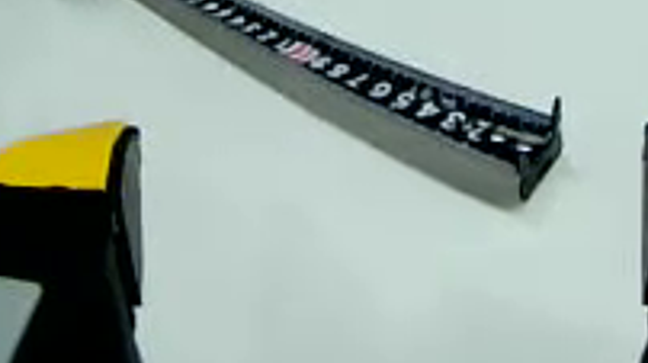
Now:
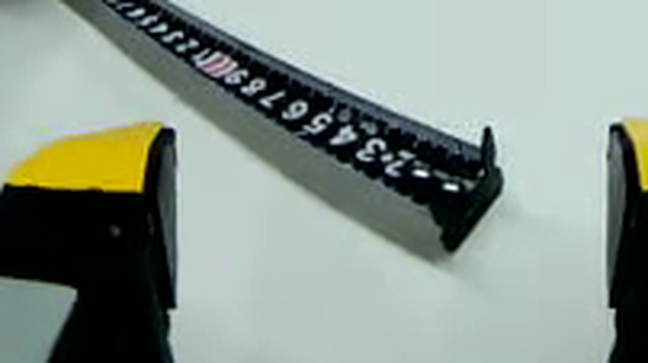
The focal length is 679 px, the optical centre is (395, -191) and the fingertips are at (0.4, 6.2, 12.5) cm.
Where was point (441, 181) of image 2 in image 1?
[515, 144]
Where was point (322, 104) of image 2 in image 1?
[404, 84]
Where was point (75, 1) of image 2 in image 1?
out of view
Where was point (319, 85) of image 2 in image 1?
[400, 68]
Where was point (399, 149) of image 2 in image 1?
[477, 119]
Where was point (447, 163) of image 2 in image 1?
[521, 129]
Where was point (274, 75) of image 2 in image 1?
[356, 61]
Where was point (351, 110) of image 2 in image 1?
[432, 89]
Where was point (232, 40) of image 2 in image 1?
[311, 31]
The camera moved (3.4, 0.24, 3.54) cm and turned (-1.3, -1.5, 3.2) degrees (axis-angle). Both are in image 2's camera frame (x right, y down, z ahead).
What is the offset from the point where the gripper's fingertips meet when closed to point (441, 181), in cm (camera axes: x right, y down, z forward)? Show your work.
Same point in image 1: (515, 144)
Lens distortion: too large to triangulate
Depth by eye: about 14.1 cm
Right of the camera: about 1.1 cm
Down from the camera: about 8.7 cm
Offset = (right, down, depth) - fingertips = (1.1, 8.7, 14.1) - (0.4, 6.2, 12.5) = (0.7, 2.5, 1.6) cm
Between the fingers? no
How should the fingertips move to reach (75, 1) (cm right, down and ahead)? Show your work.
Same point in image 1: out of view, so can't triangulate
Depth by eye: about 27.6 cm
Right of the camera: about -14.6 cm
Down from the camera: about 8.7 cm
Offset = (right, down, depth) - fingertips = (-14.6, 8.7, 27.6) - (0.4, 6.2, 12.5) = (-15.0, 2.5, 15.1) cm
Between the fingers? no
